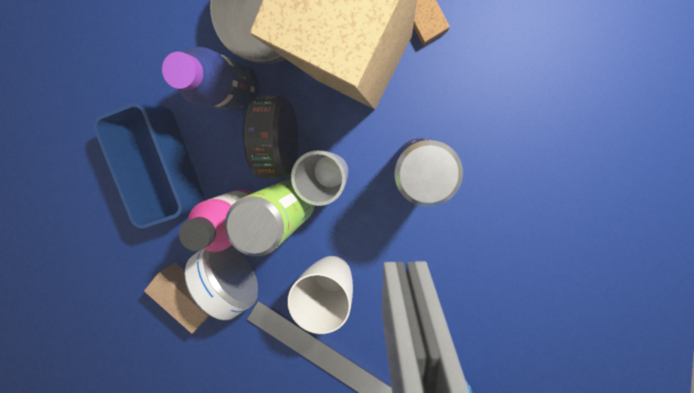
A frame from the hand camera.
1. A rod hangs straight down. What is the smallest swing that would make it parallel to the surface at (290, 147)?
Roughly 0°
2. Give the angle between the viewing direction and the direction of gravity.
Roughly 12°
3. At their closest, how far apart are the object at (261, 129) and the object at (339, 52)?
Roughly 3.4 cm
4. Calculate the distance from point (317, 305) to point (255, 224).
Roughly 15.5 cm
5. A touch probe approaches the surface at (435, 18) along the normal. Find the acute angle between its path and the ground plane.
Roughly 90°
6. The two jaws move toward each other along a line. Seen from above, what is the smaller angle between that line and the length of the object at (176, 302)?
Roughly 42°
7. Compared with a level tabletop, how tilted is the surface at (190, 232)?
Roughly 0°
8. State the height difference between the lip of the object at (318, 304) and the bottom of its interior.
Roughly 8.3 cm
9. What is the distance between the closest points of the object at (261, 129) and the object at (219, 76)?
Roughly 1.5 cm
